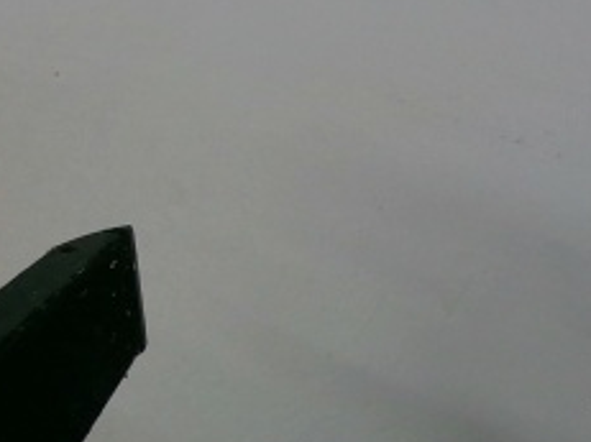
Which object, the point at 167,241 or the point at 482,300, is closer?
the point at 482,300

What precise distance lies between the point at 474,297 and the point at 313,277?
0.047m

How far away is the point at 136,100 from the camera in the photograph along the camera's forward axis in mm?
226

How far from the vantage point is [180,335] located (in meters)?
0.157

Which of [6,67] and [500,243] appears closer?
[500,243]

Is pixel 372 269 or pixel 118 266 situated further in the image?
pixel 372 269

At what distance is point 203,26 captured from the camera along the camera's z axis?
0.842 ft

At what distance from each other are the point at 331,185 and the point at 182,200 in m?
0.050

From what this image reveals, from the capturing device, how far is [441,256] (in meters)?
0.164

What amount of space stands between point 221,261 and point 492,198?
0.291 ft

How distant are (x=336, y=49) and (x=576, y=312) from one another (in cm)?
14.5

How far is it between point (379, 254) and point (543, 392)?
5.9 cm

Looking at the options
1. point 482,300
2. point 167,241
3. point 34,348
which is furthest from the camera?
point 167,241

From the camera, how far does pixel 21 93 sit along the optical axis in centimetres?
23.6

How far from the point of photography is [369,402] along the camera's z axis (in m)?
0.139

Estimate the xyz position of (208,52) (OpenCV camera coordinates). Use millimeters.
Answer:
(-37, -73, 243)

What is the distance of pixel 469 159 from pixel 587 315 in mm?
66

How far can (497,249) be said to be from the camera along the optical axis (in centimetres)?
16.4

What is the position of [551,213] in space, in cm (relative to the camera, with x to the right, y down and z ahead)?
(8.1, -0.2, 17.0)

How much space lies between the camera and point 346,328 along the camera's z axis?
153mm

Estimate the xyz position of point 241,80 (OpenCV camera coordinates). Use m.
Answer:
(-0.021, -0.058, 0.229)

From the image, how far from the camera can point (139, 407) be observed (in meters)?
0.145

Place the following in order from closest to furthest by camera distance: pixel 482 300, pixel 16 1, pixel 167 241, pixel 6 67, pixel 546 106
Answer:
pixel 482 300 < pixel 167 241 < pixel 546 106 < pixel 6 67 < pixel 16 1
